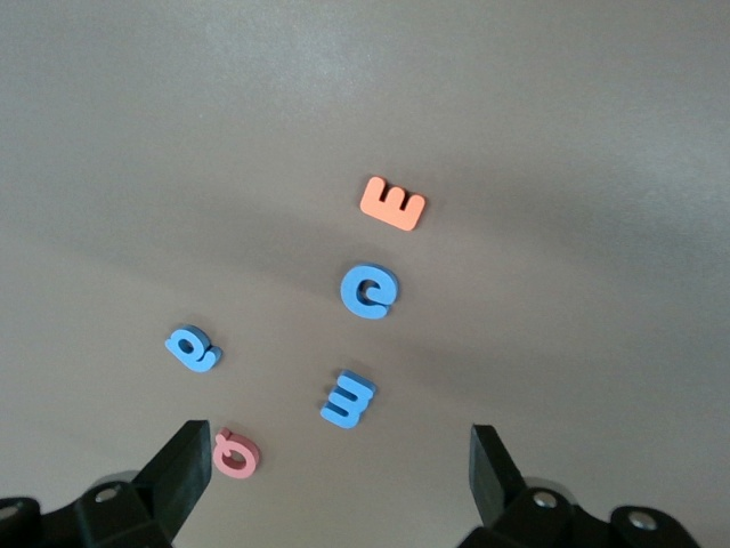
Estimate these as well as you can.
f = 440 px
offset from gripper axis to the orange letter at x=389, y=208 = Right: 2.1 centimeters and up: 9.3 centimeters.
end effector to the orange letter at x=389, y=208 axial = 8.1 centimeters.
